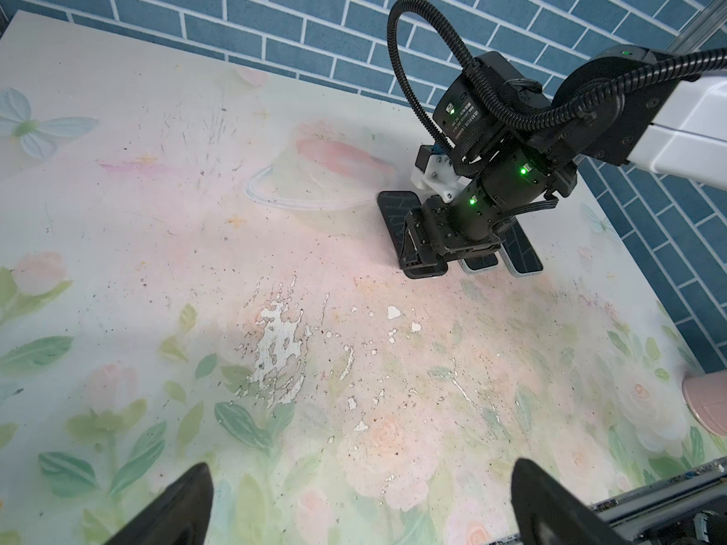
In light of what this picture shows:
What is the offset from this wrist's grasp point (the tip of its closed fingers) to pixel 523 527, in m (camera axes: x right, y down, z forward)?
(0.046, 0.008, -0.009)

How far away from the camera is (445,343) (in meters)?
0.404

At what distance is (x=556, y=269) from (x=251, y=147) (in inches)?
22.07

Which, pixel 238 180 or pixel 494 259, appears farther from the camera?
pixel 494 259

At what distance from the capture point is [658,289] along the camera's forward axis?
69.7 centimetres

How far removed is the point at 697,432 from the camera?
0.479 metres

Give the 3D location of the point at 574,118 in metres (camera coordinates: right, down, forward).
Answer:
(0.146, -0.099, 0.224)

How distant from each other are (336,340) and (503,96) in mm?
271

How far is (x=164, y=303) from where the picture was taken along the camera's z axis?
12.47 inches

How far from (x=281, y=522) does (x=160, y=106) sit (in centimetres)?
52.0

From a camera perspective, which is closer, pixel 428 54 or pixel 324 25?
pixel 324 25

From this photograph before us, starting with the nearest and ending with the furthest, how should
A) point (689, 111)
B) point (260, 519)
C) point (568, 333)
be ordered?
point (689, 111)
point (260, 519)
point (568, 333)

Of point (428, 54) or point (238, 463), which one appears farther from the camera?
point (428, 54)

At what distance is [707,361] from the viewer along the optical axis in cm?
61.4

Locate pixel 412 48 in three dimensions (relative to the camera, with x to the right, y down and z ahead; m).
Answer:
(0.090, -0.388, 0.608)

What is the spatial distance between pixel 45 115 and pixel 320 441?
1.623 feet

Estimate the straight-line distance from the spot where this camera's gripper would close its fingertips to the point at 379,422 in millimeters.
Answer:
252

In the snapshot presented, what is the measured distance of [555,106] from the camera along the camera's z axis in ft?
0.767

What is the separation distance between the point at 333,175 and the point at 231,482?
15.87 inches

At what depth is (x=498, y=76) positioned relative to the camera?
267 mm

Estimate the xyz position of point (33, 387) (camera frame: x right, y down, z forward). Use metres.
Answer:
(-0.280, 0.090, 0.248)

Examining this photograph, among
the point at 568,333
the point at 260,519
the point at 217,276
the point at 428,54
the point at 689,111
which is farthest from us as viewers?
the point at 428,54

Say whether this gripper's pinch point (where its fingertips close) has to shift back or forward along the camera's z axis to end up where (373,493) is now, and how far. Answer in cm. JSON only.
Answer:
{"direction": "forward", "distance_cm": 19.7}

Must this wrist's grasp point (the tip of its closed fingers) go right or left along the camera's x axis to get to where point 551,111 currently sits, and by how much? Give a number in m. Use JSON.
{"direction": "right", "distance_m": 0.137}

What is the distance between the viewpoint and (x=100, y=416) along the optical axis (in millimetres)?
252

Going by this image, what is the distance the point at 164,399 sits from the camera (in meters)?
0.273

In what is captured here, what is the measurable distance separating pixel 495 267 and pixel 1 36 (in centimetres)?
76.4
